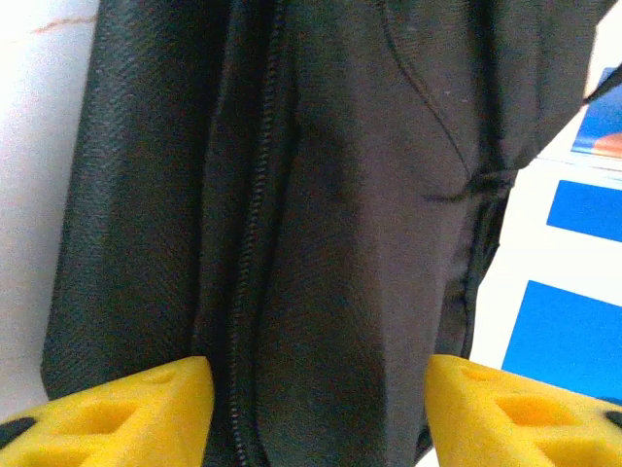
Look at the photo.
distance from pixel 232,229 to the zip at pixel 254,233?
5 millimeters

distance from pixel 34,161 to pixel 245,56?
52 millimeters

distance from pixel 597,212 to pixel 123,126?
855 millimeters

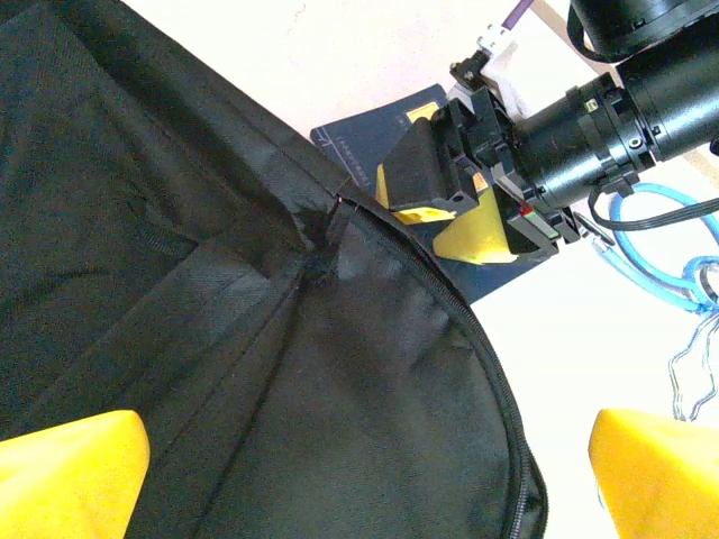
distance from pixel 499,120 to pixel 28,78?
250 millimeters

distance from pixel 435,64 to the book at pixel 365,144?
148 millimeters

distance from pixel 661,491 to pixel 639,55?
209 millimeters

